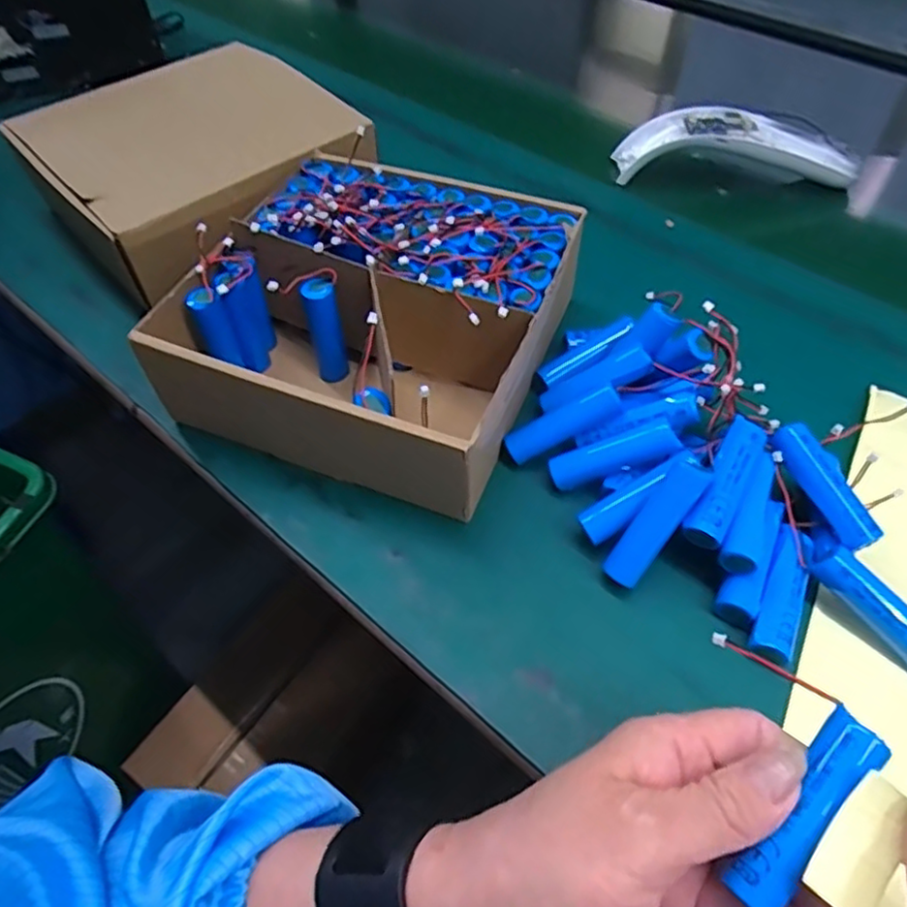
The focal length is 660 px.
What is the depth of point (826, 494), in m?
0.314
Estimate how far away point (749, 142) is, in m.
0.513
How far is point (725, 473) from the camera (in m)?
0.311
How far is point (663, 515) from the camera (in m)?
0.314
